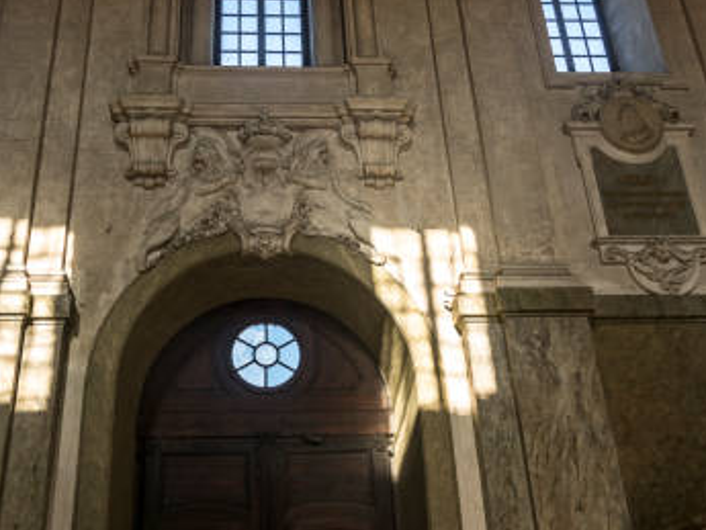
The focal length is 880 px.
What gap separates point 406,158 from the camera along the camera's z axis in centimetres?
876

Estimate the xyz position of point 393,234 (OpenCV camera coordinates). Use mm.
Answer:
(383, -296, 8353)

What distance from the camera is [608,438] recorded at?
751 cm

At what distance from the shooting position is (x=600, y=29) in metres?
10.8

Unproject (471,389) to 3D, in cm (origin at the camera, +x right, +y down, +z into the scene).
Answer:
(100, 106, 762)

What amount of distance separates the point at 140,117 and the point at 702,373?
18.9 ft

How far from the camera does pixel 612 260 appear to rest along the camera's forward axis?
8.47 metres

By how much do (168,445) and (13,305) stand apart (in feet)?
7.50

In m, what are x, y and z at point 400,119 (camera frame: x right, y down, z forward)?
(0.47, -1.47, 8.84)

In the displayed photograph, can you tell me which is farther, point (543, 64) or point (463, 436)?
point (543, 64)

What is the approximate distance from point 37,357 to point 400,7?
17.8ft

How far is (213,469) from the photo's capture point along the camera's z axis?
8720 mm

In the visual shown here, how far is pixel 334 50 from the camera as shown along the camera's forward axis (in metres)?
9.55

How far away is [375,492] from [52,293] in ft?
12.1

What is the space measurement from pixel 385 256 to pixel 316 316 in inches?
57.7

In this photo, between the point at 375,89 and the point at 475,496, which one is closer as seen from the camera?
the point at 475,496

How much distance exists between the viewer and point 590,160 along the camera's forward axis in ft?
29.4

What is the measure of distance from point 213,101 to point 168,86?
481mm

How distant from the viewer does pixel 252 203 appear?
835 centimetres

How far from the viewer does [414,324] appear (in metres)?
7.96

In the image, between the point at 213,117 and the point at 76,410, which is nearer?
the point at 76,410
